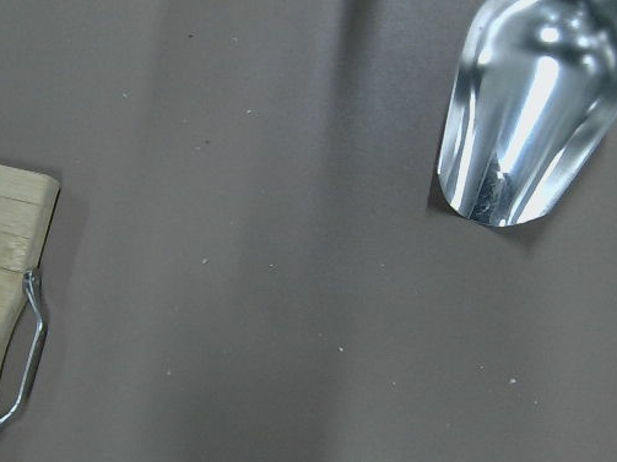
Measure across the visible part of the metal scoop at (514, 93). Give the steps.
True span ≈ 9.3 cm
Endpoints: (456, 80), (615, 118)
Span in pixels = √((615 − 456)² + (118 − 80)²) = 163 px
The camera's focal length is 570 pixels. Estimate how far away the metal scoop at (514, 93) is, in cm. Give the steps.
Depth = focal length × true span ÷ span in pixels = 570 × 9.3 ÷ 163 = 32.5 cm
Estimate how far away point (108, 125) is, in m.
0.391
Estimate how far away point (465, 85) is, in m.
0.350
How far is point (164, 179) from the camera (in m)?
0.381
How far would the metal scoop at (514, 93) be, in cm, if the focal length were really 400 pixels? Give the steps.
Depth = focal length × true span ÷ span in pixels = 400 × 9.3 ÷ 163 = 22.8 cm
